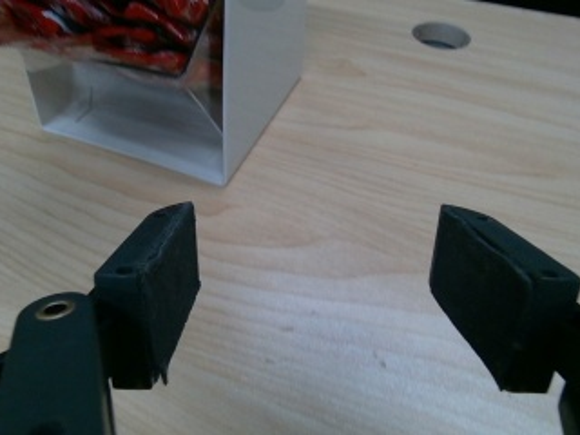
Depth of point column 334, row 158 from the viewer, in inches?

About 9.6 in

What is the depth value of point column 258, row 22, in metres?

About 0.201 m

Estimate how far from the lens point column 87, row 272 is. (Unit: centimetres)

About 19.0 cm

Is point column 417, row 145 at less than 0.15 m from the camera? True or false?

False

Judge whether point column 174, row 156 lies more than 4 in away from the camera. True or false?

True

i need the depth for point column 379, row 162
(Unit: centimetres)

About 24.3 cm

